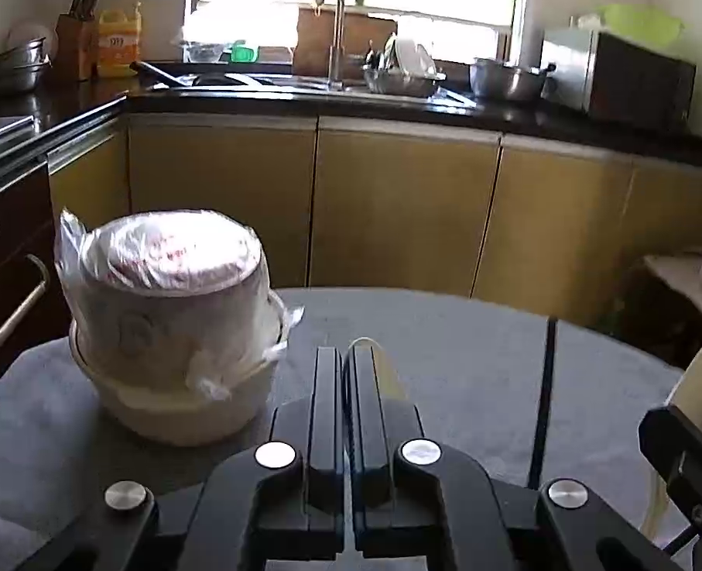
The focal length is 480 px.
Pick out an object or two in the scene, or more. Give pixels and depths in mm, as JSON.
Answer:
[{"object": "matt grey cloth table cover", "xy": [460, 350], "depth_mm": 514}]

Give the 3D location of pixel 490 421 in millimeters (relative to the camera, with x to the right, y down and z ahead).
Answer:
(129, 128, 419)

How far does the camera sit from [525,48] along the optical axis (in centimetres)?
143.9

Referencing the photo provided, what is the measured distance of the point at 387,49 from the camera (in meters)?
1.143

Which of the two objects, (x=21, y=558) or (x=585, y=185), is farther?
(x=585, y=185)

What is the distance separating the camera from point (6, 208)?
48.8cm

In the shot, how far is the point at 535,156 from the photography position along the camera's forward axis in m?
1.043

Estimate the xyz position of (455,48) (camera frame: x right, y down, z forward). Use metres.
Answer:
(0.372, -0.814, 1.480)

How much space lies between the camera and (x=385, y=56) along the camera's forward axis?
115.0 cm

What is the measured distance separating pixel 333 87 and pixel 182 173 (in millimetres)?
544

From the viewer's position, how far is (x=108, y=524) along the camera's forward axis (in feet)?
0.206

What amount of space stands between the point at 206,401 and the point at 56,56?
1.384m

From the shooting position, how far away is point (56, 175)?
2.052ft

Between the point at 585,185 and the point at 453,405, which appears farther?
the point at 585,185

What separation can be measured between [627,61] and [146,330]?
139.9cm

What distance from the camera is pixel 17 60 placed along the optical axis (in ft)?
2.944

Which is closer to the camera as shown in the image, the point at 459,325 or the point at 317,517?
the point at 317,517

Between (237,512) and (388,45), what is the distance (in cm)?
126.6
